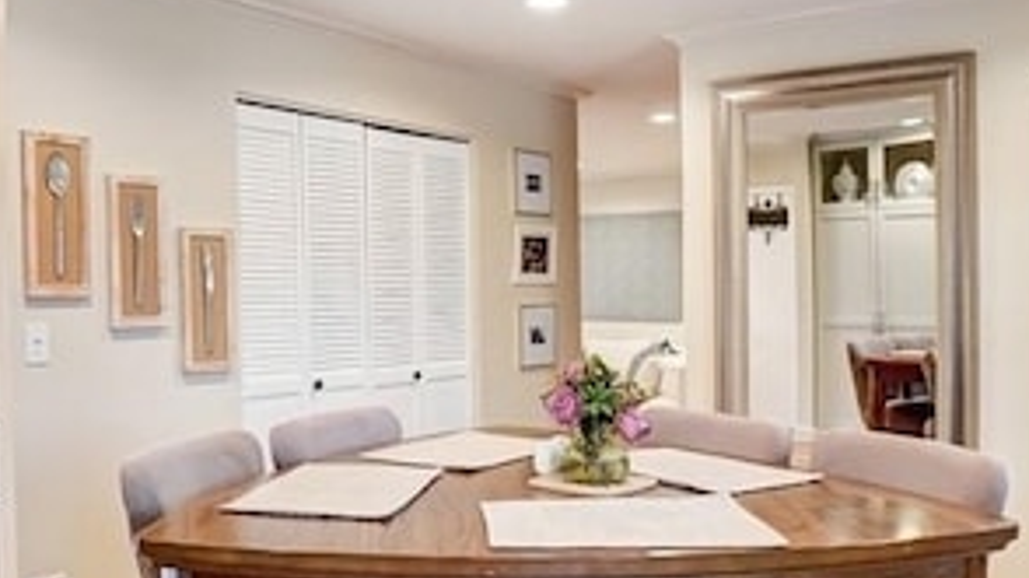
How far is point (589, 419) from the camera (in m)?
2.06
